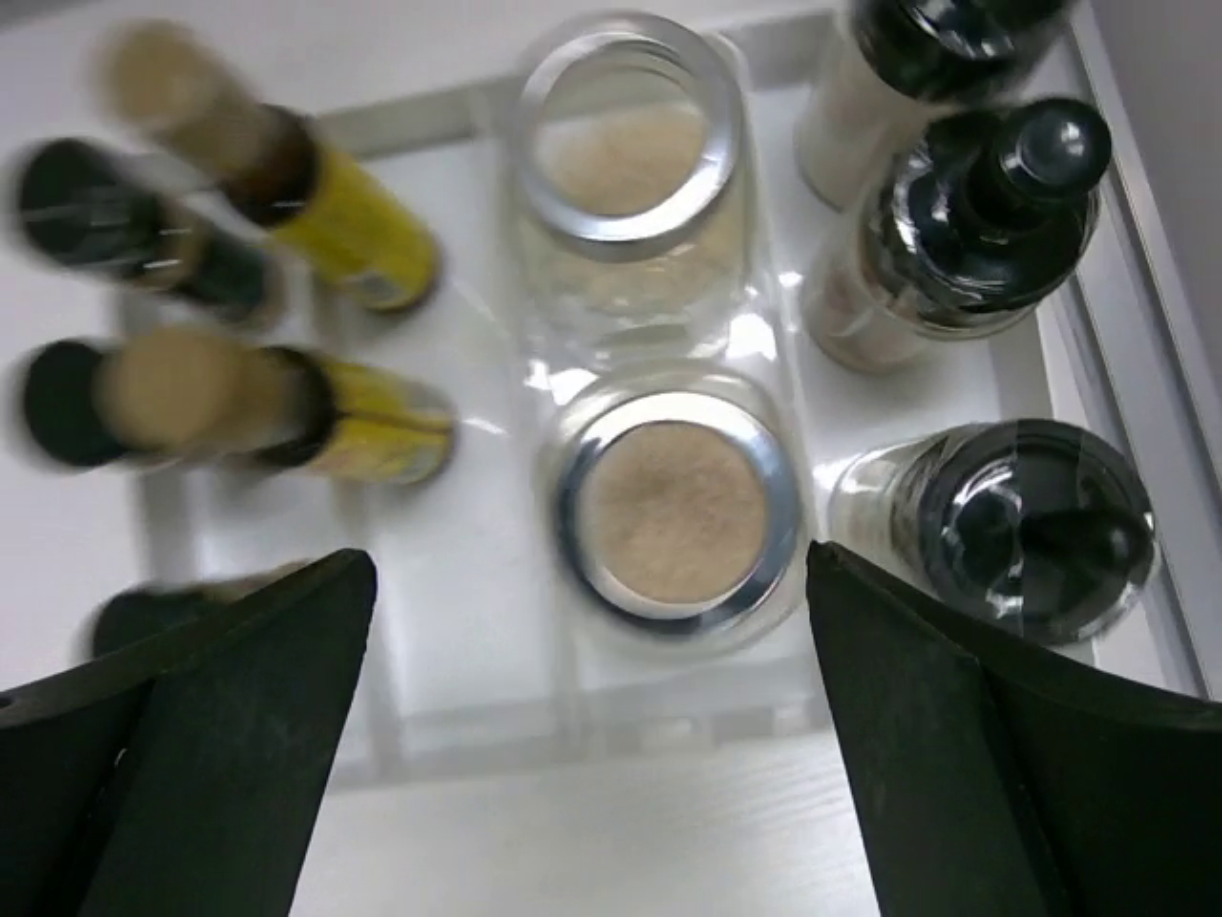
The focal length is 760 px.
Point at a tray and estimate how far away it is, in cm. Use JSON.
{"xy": [485, 679], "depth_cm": 31.3}
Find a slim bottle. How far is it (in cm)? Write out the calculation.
Pixel: (281, 176)
Opposite edges: (237, 208), (305, 121)
Span in the image = √((305 − 237)² + (208 − 121)²) = 110 px
Real span ≈ 3.2 cm
Depth = focal length × real span ÷ span in the image = 760 × 3.2 ÷ 110 = 22.1 cm
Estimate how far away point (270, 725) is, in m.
0.11
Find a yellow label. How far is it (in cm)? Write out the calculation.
Pixel: (363, 239)
Opposite edges: (325, 275), (390, 195)
Span in the image = √((390 − 325)² + (275 − 195)²) = 103 px
Real span ≈ 3.6 cm
Depth = focal length × real span ÷ span in the image = 760 × 3.6 ÷ 103 = 26.6 cm
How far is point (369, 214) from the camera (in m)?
0.25
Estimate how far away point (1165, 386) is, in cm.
30.9
